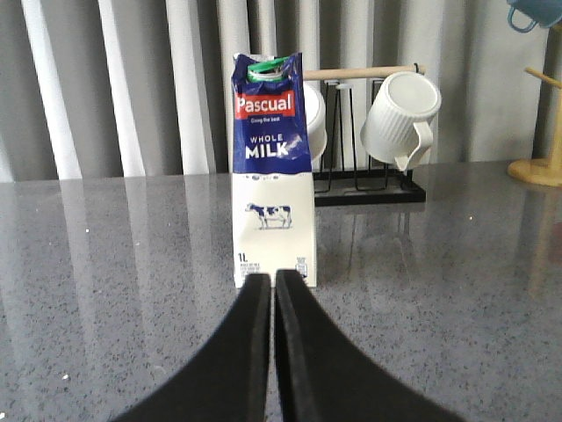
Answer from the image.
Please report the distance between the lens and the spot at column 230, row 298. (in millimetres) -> The depth is 382mm.
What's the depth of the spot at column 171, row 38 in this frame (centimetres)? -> Its depth is about 71.1cm.
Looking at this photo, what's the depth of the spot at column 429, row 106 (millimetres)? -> About 526mm from the camera.
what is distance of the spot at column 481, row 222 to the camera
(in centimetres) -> 52.2cm.
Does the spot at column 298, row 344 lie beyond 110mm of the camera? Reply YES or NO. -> NO
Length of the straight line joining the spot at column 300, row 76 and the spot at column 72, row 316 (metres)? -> ~0.277m
